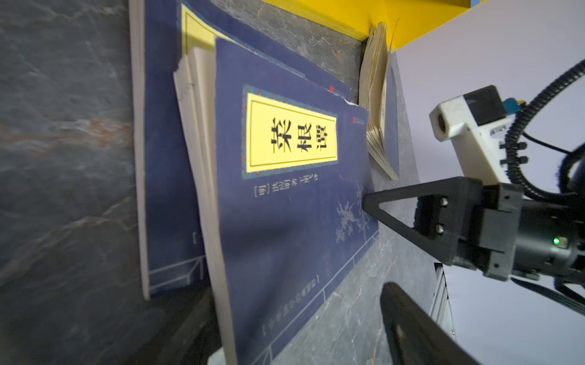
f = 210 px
The distance between the lens and the yellow title label @ (291, 134) is 4.8 inches.
The end effector points straight at the yellow title label @ (291, 134) after shifting 0.0 inches to the left and 2.2 inches up.
